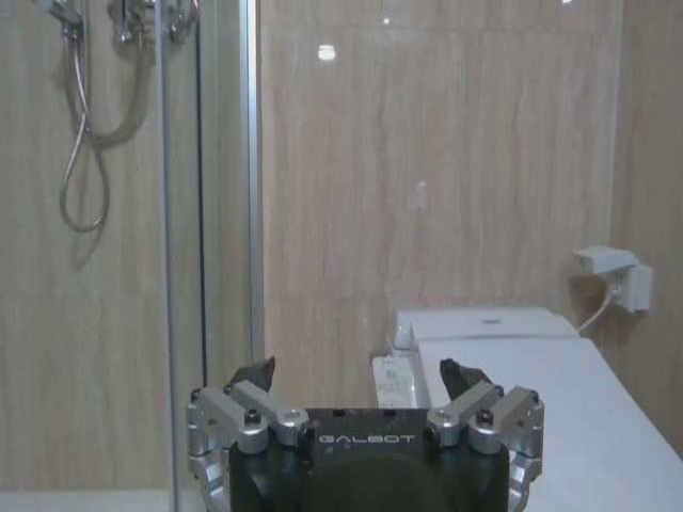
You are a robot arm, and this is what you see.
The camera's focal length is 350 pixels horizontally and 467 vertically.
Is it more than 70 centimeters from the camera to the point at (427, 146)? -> Yes
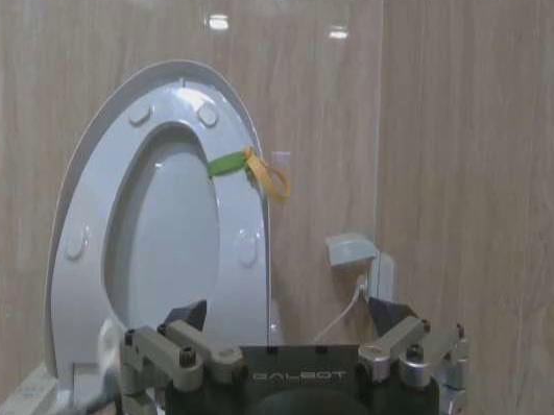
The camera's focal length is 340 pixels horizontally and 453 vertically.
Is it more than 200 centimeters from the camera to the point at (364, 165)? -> No
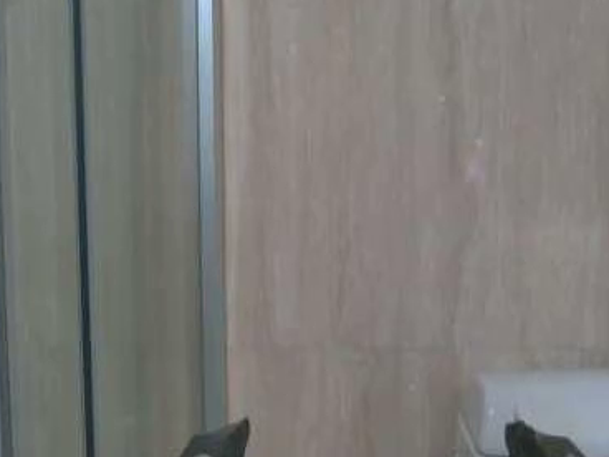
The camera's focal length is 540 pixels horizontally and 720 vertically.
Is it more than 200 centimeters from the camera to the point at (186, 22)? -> No
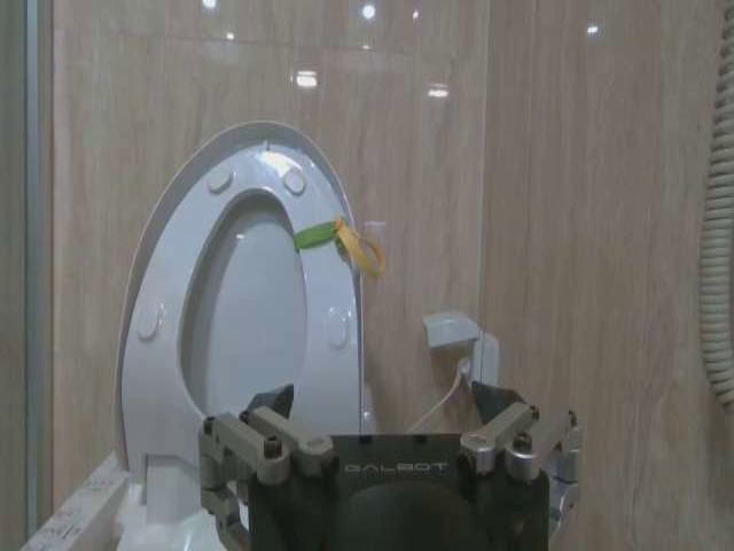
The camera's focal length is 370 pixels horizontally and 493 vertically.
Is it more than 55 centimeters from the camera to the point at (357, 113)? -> Yes
